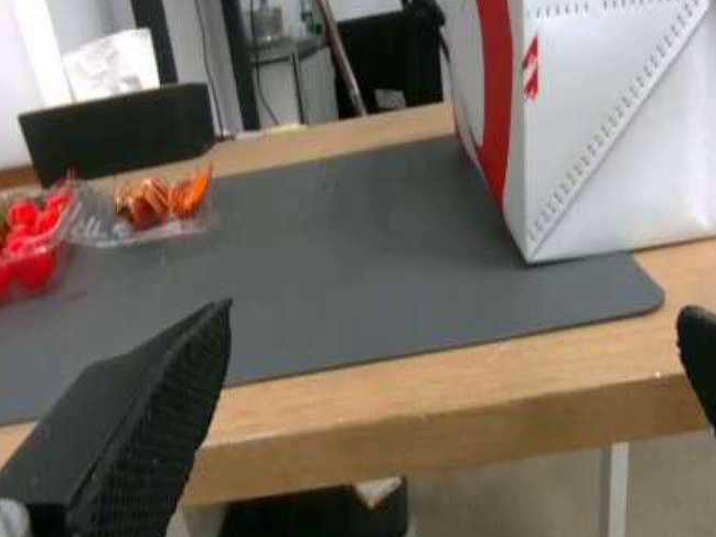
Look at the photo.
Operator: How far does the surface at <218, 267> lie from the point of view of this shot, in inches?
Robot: 15.2 in
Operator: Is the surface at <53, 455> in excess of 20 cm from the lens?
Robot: nope
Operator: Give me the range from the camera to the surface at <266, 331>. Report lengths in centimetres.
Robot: 28.9 cm
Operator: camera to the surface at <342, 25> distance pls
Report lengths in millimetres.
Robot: 2720 mm
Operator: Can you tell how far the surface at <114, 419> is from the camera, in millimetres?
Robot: 83 mm
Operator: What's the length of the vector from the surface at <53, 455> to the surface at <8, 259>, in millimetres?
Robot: 367 mm
